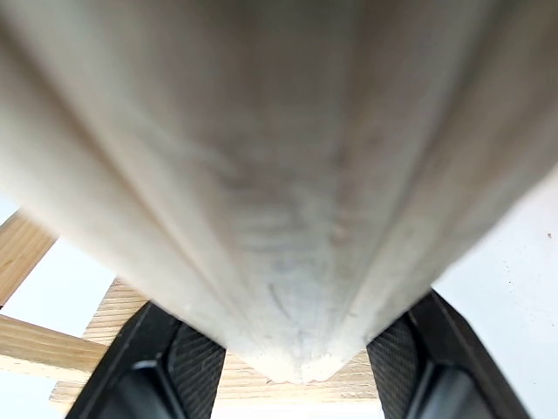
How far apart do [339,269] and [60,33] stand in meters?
0.06

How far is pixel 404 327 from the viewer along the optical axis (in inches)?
2.37

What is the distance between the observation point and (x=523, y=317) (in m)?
0.21

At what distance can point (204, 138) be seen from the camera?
3.9cm

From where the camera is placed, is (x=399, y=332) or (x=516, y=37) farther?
(x=399, y=332)

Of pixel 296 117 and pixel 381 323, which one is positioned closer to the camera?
pixel 296 117

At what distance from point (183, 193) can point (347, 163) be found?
0.088 ft

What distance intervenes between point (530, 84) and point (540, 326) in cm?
25.3

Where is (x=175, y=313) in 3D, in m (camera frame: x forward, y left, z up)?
(0.064, 0.027, -0.021)

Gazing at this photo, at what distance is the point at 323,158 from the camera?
0.04 m

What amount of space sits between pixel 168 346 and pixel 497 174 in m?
0.07

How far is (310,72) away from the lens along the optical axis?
0.03 m

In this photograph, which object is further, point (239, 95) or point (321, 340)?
point (321, 340)

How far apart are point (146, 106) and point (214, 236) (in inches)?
0.90

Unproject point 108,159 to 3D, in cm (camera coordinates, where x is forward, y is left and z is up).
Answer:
(4.1, 2.8, 1.0)

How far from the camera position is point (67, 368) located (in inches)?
5.18

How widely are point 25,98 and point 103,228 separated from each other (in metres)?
0.02

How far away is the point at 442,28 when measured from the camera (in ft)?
0.10

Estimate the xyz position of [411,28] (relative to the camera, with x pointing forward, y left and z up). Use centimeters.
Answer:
(3.2, -1.5, 2.4)

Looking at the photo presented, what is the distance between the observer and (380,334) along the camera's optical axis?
0.07m

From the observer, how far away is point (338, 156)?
40 millimetres
